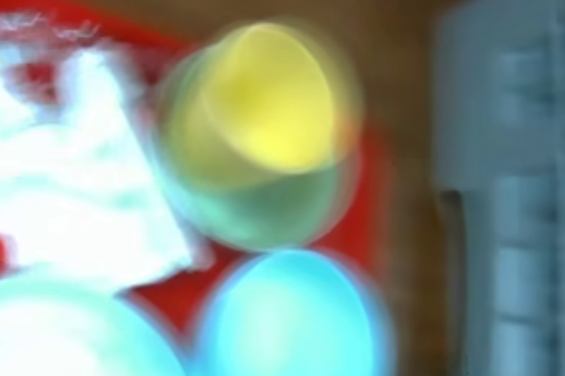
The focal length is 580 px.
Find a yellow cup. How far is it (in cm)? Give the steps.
Location: (262, 117)
Edge pixels: (239, 28), (275, 179)
Size in the image = √((275 - 239)² + (179 - 28)²) = 155 px
True size ≈ 7.5 cm
Distance = focal length · true size / size in the image = 580 · 7.5 / 155 = 28.1 cm
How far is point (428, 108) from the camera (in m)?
0.457
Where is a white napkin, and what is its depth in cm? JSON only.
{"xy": [46, 170], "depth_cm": 28.5}
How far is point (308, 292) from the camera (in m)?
0.353
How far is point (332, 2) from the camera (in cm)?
42.5
